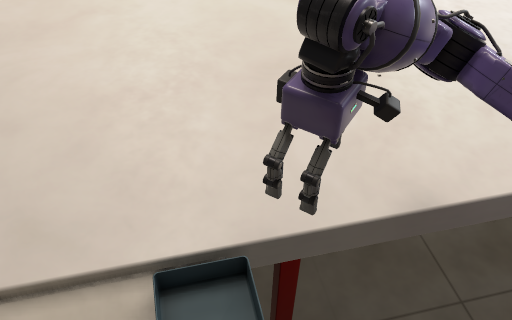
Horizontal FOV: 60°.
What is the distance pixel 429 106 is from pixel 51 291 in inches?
41.26

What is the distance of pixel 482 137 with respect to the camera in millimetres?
1154

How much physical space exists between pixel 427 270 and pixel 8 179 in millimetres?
1560

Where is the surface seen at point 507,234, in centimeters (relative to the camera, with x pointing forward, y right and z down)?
(195.8, 111.2, 32.9)

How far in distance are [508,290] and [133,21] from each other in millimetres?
1773

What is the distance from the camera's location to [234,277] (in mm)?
877

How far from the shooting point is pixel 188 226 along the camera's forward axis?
0.933m

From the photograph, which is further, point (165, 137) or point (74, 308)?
point (165, 137)

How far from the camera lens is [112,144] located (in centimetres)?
111.5

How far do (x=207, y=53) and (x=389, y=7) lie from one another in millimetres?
996

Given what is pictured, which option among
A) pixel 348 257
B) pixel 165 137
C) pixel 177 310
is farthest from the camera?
pixel 348 257

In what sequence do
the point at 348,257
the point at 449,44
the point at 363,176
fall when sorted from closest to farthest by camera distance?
the point at 449,44
the point at 363,176
the point at 348,257

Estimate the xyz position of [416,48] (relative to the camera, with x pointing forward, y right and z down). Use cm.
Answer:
(54.7, 19.8, -13.8)

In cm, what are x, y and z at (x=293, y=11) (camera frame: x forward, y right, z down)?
(166.4, 14.1, -55.8)

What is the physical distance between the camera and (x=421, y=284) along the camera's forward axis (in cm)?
177.3

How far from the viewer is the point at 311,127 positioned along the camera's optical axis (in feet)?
1.777

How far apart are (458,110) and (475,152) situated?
0.567ft

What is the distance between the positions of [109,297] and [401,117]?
0.857m

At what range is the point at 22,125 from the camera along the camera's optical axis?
1164 millimetres

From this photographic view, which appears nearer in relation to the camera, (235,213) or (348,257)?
(235,213)

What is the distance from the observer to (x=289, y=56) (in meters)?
1.431

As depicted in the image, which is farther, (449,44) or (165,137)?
(165,137)

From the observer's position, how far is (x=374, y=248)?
1.895m
